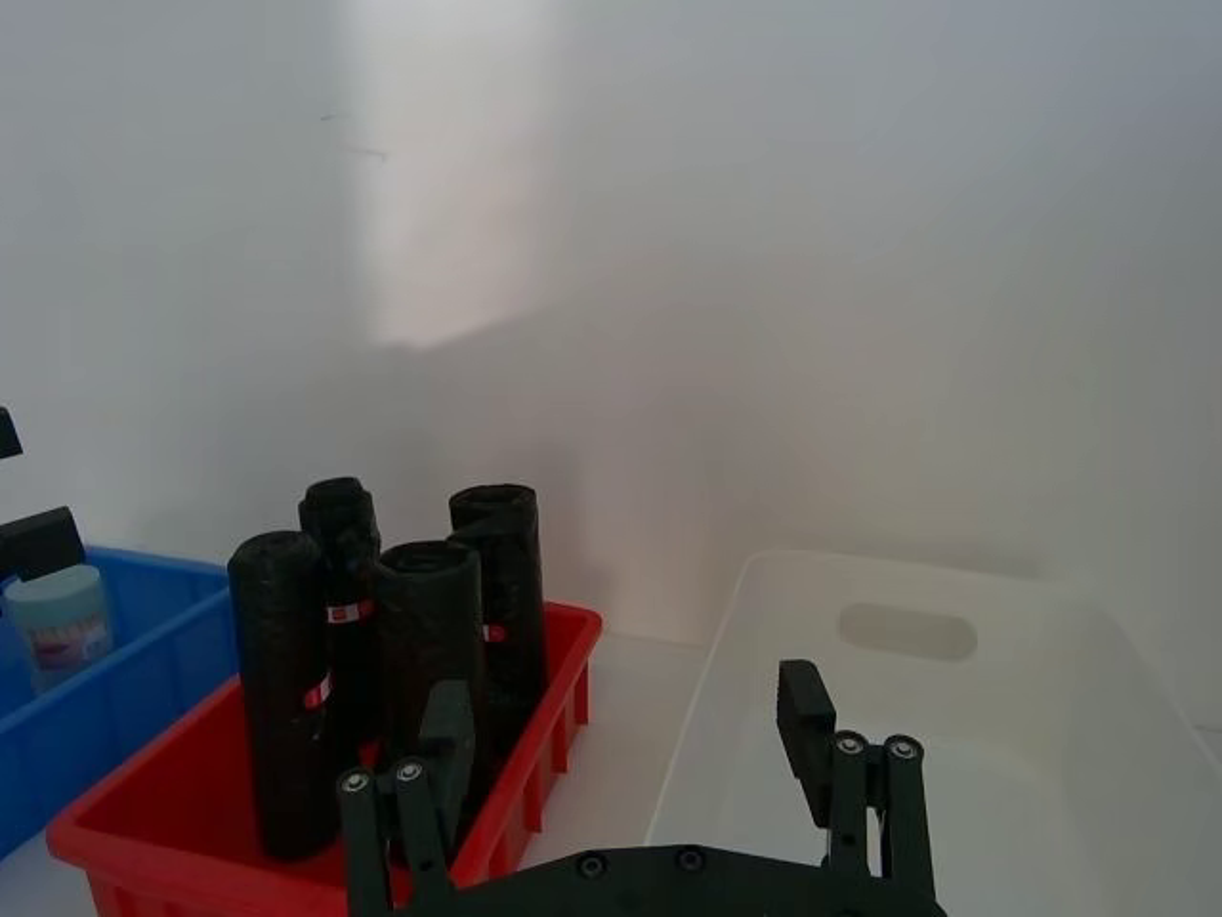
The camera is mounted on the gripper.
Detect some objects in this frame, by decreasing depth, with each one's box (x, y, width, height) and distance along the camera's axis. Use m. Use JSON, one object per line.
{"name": "blue plastic basket", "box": [0, 548, 237, 310], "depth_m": 0.537}
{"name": "black plastic bag roll", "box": [298, 478, 84, 286], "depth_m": 0.413}
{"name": "white plastic bin", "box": [649, 552, 573, 365], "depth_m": 0.410}
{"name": "black plastic bag roll", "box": [449, 485, 99, 273], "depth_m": 0.393}
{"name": "red plastic basket", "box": [48, 604, 553, 313], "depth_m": 0.350}
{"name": "black plastic bag roll", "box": [227, 531, 113, 329], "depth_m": 0.325}
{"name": "black plastic bag roll", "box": [374, 541, 119, 269], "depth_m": 0.322}

